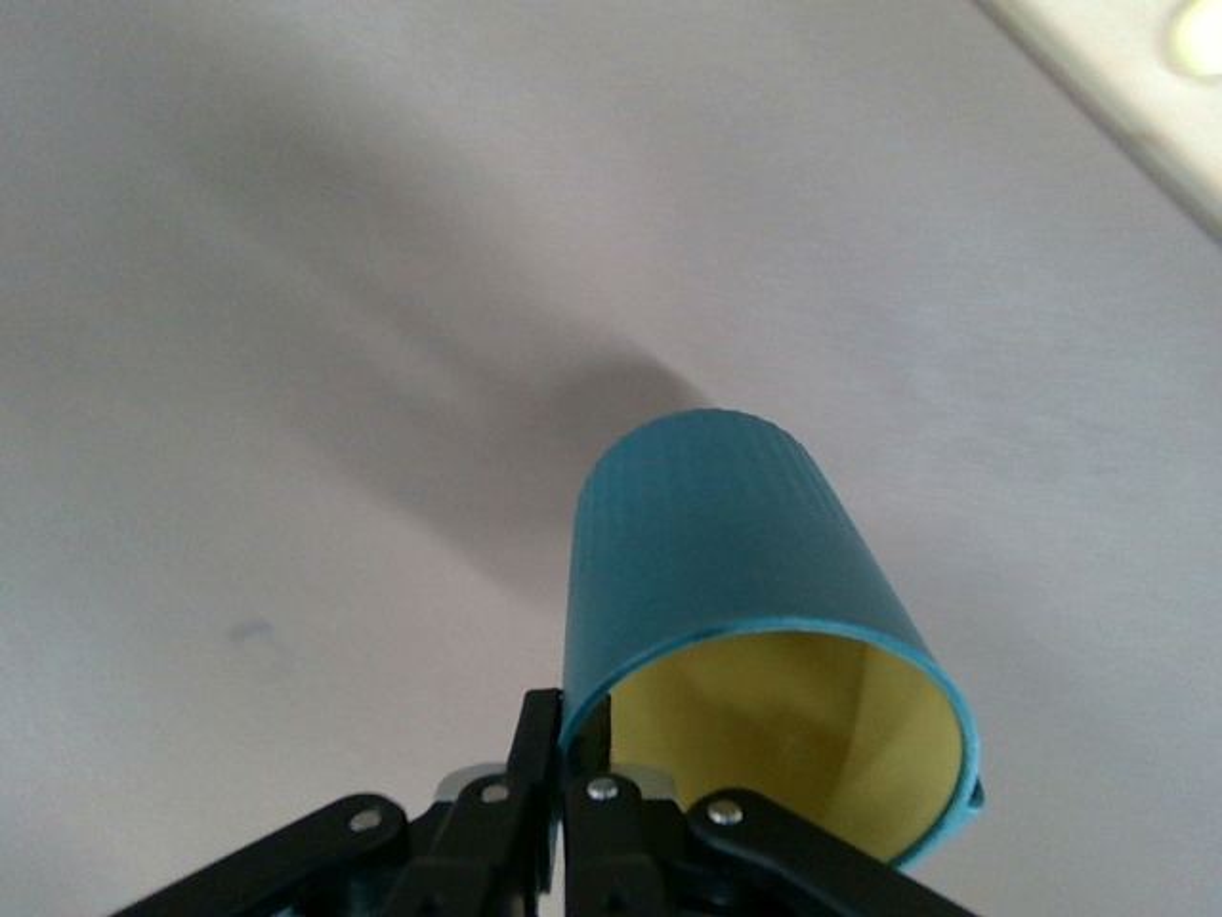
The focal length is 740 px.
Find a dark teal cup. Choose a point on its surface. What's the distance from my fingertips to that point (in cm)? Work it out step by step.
Where the fingertips would meet: pixel (567, 730), depth ≈ 16.4 cm
Dark teal cup: pixel (739, 625), depth ≈ 11.5 cm
Forward = object depth - fingertip depth = 11.5 - 16.4 = -4.9 cm
Right of the fingertips ≈ 3.0 cm
Down from the fingertips ≈ -3.4 cm
Total distance = sqrt(forward^2 + right^2 + down^2) = sqrt((-4.9)^2 + 3.0^2 + (-3.4)^2) = 6.7 cm
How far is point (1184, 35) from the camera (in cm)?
21.9
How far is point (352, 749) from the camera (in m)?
0.313
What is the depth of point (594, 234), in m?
0.260
